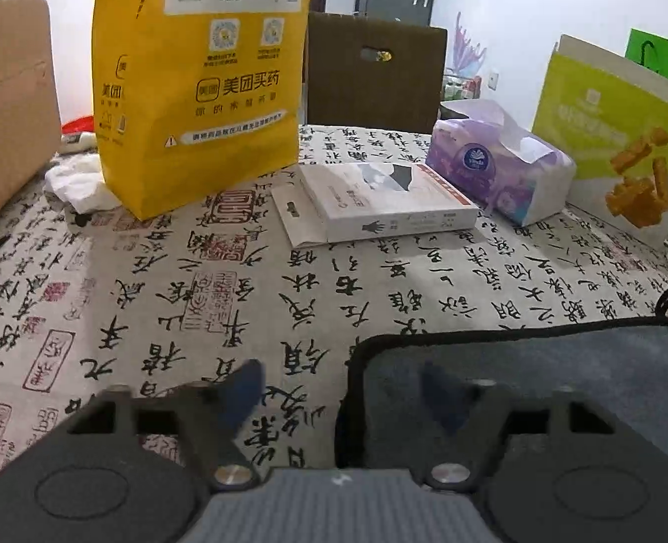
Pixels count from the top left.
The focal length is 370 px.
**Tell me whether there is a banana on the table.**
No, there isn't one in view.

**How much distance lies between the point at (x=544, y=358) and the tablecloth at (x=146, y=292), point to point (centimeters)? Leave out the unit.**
24.1

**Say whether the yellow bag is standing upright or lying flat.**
The yellow bag is standing upright.

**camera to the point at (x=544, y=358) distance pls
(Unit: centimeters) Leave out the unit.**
18.1

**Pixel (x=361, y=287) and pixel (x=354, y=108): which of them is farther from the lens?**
pixel (x=354, y=108)

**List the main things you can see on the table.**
There is a yellow paper bag, cardboard boxes, a flat white box, a purple pack of tissues, a green box with food pictured on it, a crumpled white item and a grey mat with a black edge.

